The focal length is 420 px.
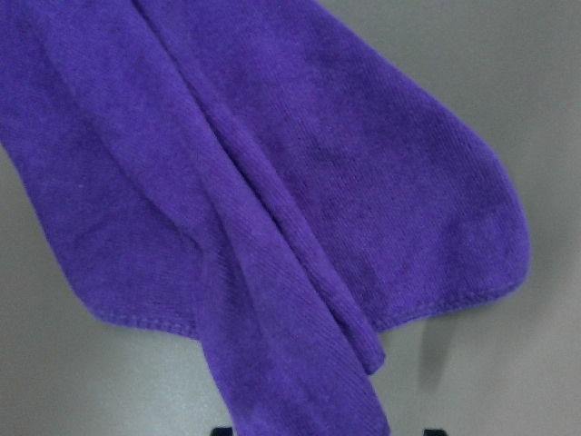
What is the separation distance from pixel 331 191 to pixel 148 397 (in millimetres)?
114

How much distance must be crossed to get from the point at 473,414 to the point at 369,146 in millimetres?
120

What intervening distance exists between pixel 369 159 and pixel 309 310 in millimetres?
59

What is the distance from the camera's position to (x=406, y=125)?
15.0 cm

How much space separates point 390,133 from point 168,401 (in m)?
0.139

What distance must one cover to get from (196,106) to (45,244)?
0.084 meters

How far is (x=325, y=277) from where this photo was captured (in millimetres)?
146

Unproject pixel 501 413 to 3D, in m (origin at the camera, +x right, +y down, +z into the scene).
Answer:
(0.088, 0.082, 0.175)

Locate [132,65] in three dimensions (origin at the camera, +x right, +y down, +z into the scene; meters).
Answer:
(-0.051, -0.049, 0.135)

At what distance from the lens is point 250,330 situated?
15.3cm

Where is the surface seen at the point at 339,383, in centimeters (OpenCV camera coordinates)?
(1.6, 5.7, 14.2)

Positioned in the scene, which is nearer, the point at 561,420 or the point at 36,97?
the point at 36,97

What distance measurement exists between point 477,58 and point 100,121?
134 millimetres

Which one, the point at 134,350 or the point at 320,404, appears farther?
the point at 134,350

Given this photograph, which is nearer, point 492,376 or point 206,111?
point 206,111

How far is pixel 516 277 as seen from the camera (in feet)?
0.506

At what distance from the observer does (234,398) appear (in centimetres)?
16.2

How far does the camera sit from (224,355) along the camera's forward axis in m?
0.158

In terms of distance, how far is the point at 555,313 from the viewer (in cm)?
16.8

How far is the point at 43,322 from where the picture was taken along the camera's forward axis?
6.61 inches

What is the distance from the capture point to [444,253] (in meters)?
0.160
